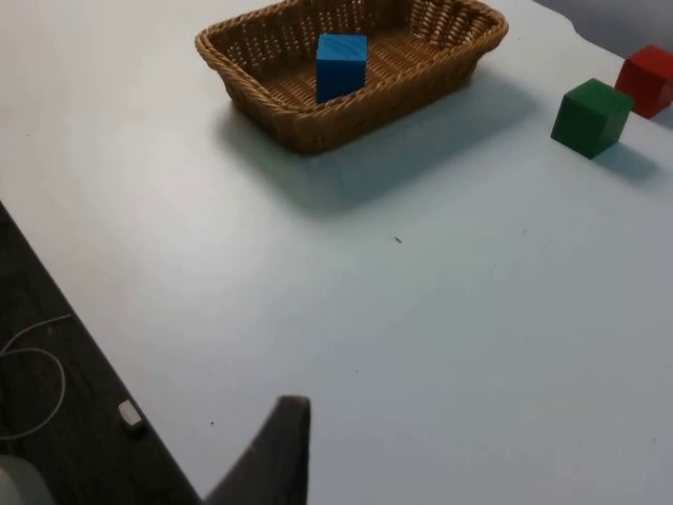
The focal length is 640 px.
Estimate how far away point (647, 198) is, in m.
0.605
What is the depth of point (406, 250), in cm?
54.9
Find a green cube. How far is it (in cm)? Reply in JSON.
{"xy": [592, 118], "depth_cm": 61.8}
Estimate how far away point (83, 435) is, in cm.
132.8
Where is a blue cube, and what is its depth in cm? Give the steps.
Position in the image: (341, 64)
Edges: (317, 68), (365, 68)
Size in the image = 365 − 317 = 48 px
Actual size ≈ 4.8 cm
Distance from the camera = focal length × actual size / size in the image = 640 × 4.8 / 48 = 64.0 cm
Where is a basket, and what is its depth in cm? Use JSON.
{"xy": [317, 124], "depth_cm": 57.9}
